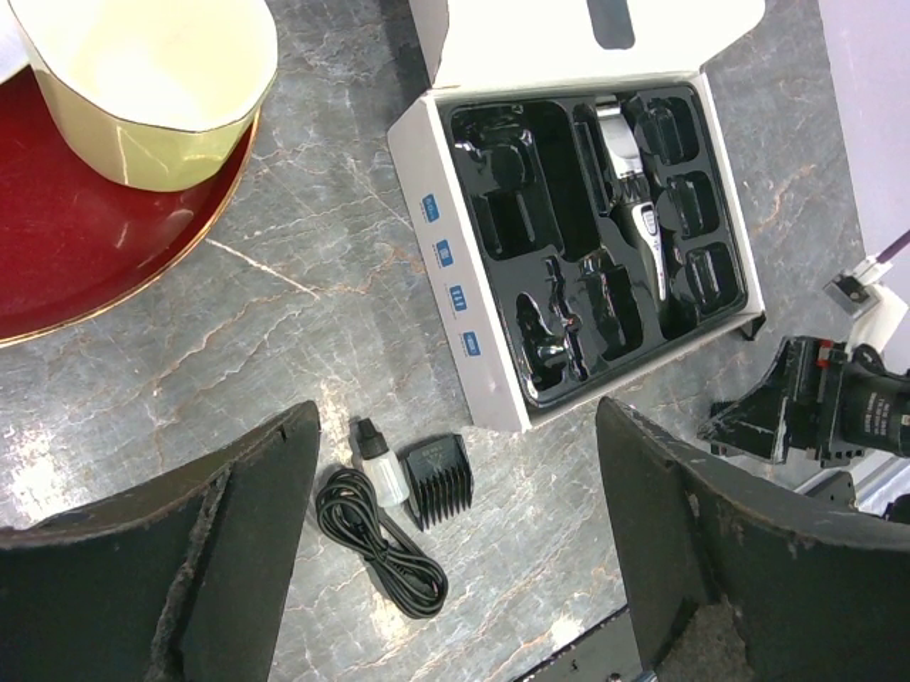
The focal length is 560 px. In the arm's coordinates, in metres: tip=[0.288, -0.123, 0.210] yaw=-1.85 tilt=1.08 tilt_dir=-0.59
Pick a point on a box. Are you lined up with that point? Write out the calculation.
Box: pixel (504, 57)
Going straight down, the gripper lands at: (290, 412)
Gap right in the picture ≈ 0.106 m
Gap up in the picture ≈ 0.215 m
Picture right, in the arm's axes = (cos(yaw), sin(yaw)) = (cos(-1.85), sin(-1.85)) = (-0.276, -0.961)
Picture up, in the arm's axes = (-sin(yaw), cos(yaw)) = (0.961, -0.276)
Move = gap right · picture right + gap up · picture up = 0.106 · (-0.276, -0.961) + 0.215 · (0.961, -0.276) = (0.177, -0.161) m
Goal = tip + move = (0.288, -0.123) + (0.177, -0.161) = (0.465, -0.284) m
Length of the move = √(0.177² + (-0.161)²) = 0.239 m
Lined up (within 0.02 m)? 0.239 ≥ 0.02, so no
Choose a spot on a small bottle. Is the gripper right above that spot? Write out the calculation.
Small bottle: pixel (384, 469)
Going straight down, the gripper lands at: (290, 412)
Gap right in the picture ≈ 0.052 m
Gap up in the picture ≈ -0.034 m
Picture right, in the arm's axes = (cos(yaw), sin(yaw)) = (cos(-1.85), sin(-1.85)) = (-0.276, -0.961)
Picture up, in the arm's axes = (-sin(yaw), cos(yaw)) = (0.961, -0.276)
Move = gap right · picture right + gap up · picture up = 0.052 · (-0.276, -0.961) + (-0.034) · (0.961, -0.276) = (-0.047, -0.041) m
Goal = tip + move = (0.288, -0.123) + (-0.047, -0.041) = (0.241, -0.164) m
Length of the move = √((-0.047)² + (-0.041)²) = 0.062 m
Lined up (within 0.02 m)? 0.062 ≥ 0.02, so no
